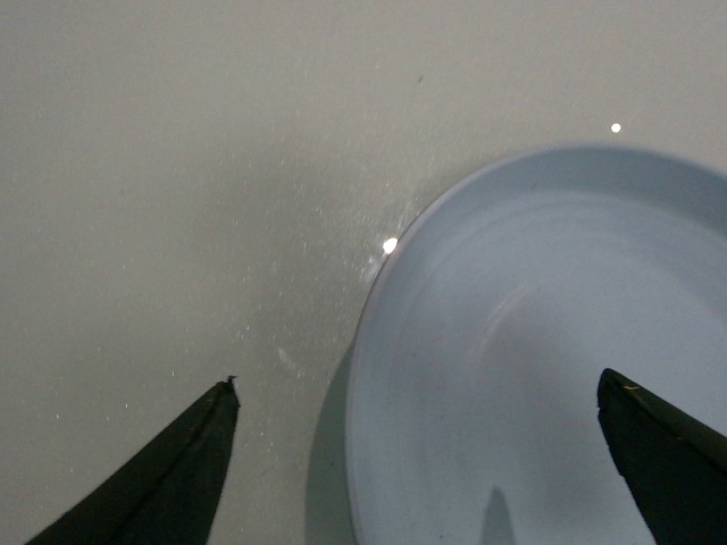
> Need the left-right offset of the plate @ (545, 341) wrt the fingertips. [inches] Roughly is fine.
About 2 in right, I think.
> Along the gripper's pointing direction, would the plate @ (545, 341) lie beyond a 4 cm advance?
yes
